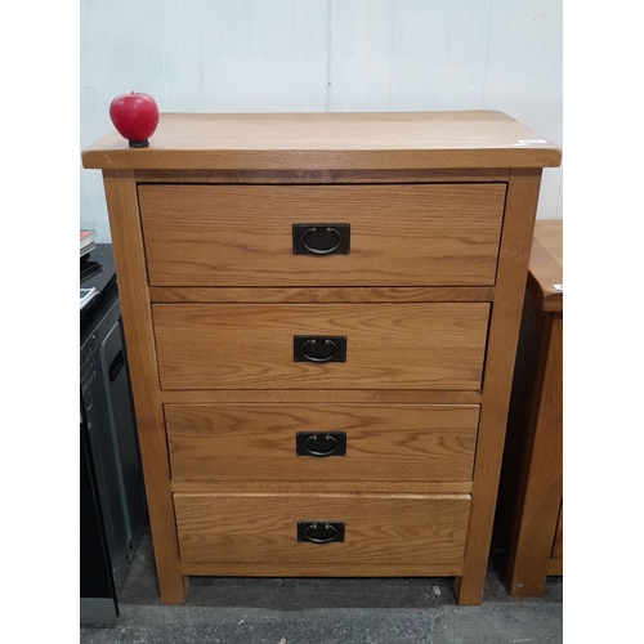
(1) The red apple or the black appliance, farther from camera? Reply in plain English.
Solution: The more distant is the black appliance.
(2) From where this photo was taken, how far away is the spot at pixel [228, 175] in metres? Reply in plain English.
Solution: Somewhere near 1.86 metres.
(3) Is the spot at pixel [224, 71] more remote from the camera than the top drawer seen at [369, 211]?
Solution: yes
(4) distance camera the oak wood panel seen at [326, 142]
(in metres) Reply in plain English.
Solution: Estimated at 1.88 metres.
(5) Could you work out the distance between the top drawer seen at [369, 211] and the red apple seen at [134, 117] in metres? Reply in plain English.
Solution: About 0.47 metres.
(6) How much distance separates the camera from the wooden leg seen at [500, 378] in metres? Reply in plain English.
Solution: The wooden leg seen at [500, 378] sits about 2.04 metres away.
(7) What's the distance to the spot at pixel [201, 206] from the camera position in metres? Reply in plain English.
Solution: The spot at pixel [201, 206] sits about 1.88 metres away.
